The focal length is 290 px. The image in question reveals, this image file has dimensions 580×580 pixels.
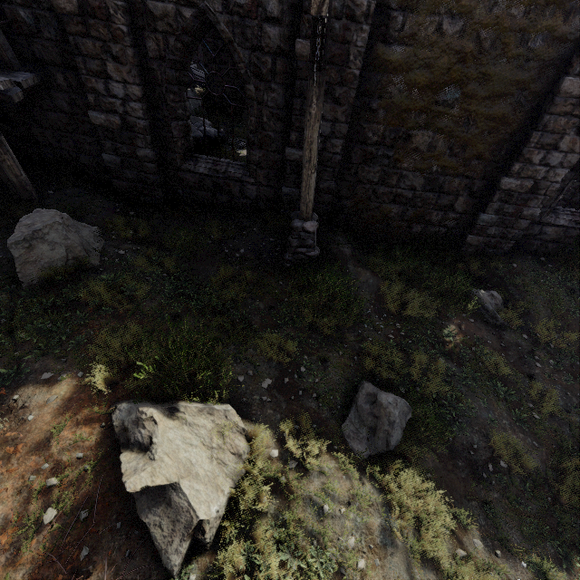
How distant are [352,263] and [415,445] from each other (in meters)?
4.13

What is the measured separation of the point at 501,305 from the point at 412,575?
21.1 ft

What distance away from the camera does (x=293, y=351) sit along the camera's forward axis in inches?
215

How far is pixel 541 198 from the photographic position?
7.26 meters

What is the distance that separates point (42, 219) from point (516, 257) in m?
11.5

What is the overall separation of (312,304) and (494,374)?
4.04m

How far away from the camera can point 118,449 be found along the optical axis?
351 cm

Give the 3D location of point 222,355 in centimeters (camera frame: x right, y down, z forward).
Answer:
(-107, 104, 458)

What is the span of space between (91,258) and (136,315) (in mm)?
1804

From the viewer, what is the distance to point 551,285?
24.8 ft

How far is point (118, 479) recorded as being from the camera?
3295 millimetres

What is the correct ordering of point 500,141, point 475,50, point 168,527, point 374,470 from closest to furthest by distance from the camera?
point 168,527, point 374,470, point 475,50, point 500,141

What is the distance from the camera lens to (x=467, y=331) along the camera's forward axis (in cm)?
682

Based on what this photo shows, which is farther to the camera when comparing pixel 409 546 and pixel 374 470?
pixel 374 470

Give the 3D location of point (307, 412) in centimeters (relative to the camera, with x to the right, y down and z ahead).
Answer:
(26, 182, 429)

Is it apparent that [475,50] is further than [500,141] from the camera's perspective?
No

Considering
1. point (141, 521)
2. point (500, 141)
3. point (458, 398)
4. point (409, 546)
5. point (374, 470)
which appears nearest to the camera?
point (141, 521)

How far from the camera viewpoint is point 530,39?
557 cm

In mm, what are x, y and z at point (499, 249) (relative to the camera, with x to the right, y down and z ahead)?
(6036, -1160, 8344)

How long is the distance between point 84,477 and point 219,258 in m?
4.79

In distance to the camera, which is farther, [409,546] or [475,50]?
[475,50]

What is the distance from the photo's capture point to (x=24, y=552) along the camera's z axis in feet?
9.31

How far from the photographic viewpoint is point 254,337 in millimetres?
5531
